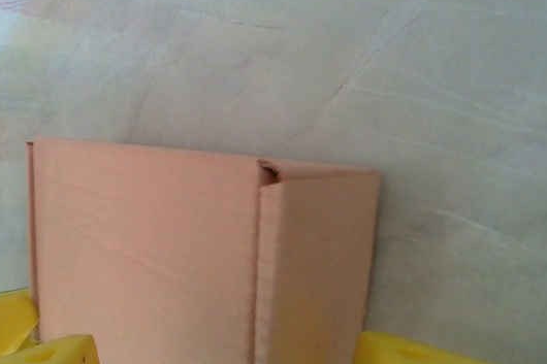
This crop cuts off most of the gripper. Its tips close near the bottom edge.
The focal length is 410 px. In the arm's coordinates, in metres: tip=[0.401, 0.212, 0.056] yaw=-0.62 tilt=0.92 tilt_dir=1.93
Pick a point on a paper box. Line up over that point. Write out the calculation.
Paper box: pixel (213, 271)
Where the gripper would land: (228, 353)
Gap right in the picture ≈ -0.005 m
Gap up in the picture ≈ 0.019 m
Picture right, in the arm's axes = (cos(yaw), sin(yaw)) = (cos(-0.62), sin(-0.62)) = (0.814, -0.581)
Picture up, in the arm's axes = (-sin(yaw), cos(yaw)) = (0.581, 0.814)
Move = gap right × picture right + gap up × picture up = -0.005 × (0.814, -0.581) + 0.019 × (0.581, 0.814) = (0.007, 0.018) m
Target = tip + move = (0.401, 0.212) + (0.007, 0.018) = (0.408, 0.230) m
Length of the move = √(0.007² + 0.018²) = 0.019 m
Lined up already (within 0.02 m)? 0.019 < 0.02, so yes
